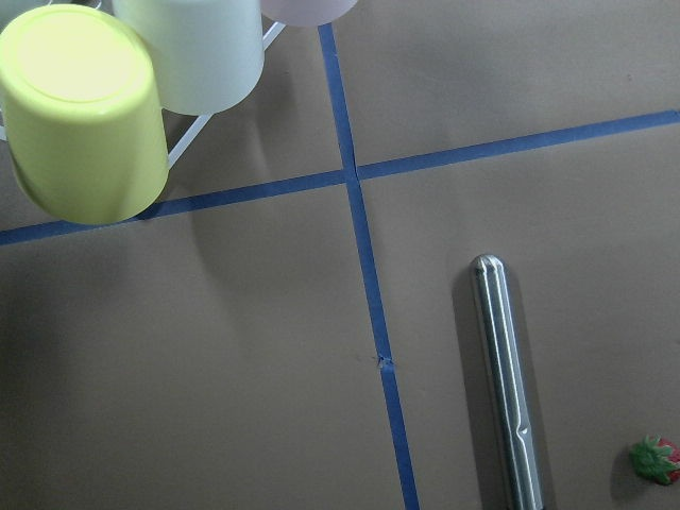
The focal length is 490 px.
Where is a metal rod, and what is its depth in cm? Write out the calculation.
Location: (492, 296)
Edge pixels: (494, 385), (522, 380)
Size in the image = √((522 - 494)² + (385 - 380)²) = 28 px
True size ≈ 1.9 cm
Depth = focal length × true size / size in the image = 490 × 1.9 / 28 = 33.2 cm
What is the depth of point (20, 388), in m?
0.34
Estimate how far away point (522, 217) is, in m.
0.34
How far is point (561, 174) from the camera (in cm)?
34.5
